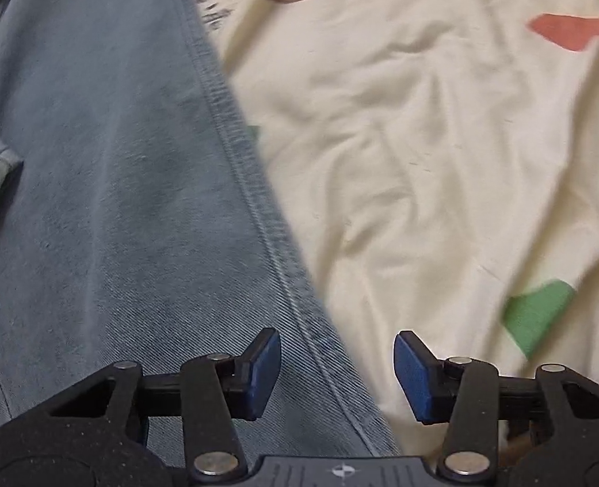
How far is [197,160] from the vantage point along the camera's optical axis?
0.716 ft

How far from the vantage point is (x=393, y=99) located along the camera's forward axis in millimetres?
247

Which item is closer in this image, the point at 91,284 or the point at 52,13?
the point at 91,284

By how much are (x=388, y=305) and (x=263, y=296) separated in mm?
65

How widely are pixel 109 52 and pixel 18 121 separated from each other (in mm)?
84

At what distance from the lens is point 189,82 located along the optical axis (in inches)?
9.54

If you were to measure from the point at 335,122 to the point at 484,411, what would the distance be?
0.20 m

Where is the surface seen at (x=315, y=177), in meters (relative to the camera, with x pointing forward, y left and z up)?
(0.234, -0.009, 0.037)

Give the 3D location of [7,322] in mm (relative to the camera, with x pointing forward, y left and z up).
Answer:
(203, 172, -45)

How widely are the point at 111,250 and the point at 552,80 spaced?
0.896 feet

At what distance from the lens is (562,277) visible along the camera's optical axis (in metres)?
0.17

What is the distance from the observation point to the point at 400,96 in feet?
0.81

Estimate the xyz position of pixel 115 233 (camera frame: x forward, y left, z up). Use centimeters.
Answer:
(20.7, 9.5, 0.5)

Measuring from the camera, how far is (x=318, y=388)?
0.528ft

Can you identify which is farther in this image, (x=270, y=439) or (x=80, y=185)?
(x=80, y=185)

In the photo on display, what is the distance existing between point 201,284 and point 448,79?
0.635 feet

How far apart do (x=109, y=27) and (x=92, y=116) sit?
89 mm

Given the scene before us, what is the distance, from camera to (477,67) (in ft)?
0.80

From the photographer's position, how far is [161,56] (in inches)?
10.05

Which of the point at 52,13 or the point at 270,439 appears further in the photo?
the point at 52,13

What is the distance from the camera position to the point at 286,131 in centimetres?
24.5
